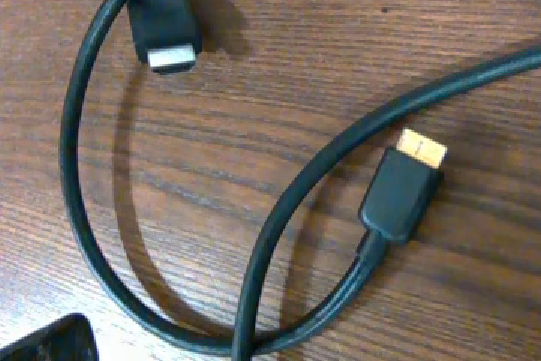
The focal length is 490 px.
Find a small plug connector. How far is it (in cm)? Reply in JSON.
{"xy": [406, 177], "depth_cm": 12.2}
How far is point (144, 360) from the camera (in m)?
0.158
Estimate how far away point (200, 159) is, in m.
0.162
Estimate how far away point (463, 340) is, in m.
0.123
